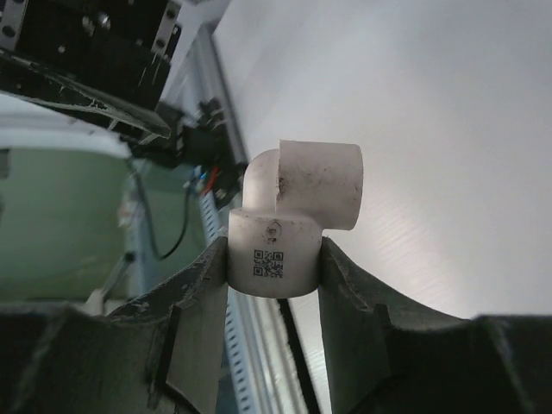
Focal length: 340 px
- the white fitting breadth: 4.7 centimetres
